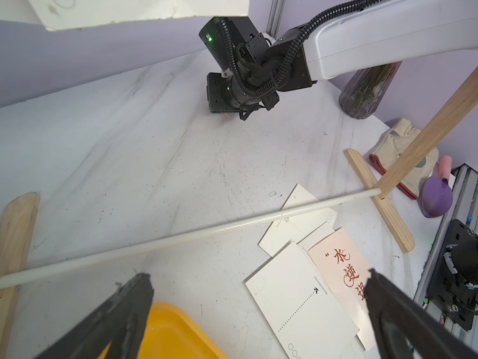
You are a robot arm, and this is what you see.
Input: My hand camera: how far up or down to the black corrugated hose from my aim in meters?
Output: Shift 0.034 m up to line up.
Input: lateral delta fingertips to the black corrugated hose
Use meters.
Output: Roughly 0.004 m to the left for the black corrugated hose.
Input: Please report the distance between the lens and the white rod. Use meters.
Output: Estimated at 0.268 m.
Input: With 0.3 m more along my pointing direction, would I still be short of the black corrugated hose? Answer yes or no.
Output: no
